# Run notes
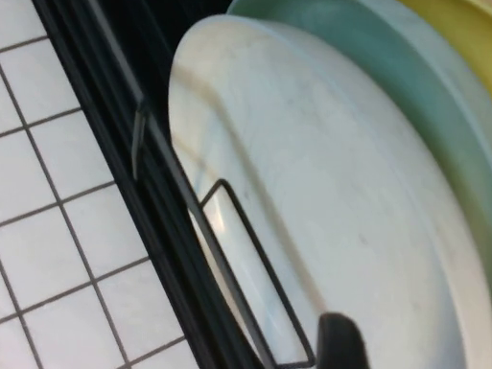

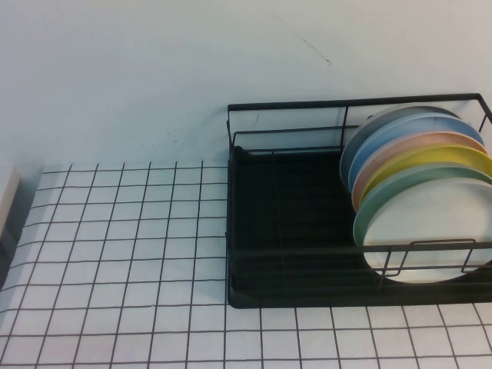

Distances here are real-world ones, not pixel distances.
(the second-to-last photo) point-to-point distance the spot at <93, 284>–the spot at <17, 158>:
3.9 inches
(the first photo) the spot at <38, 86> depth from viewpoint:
15.4 inches
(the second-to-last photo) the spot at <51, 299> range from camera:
14.1 inches
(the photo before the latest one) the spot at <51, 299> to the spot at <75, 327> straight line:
0.9 inches
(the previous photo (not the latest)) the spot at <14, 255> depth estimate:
14.4 inches
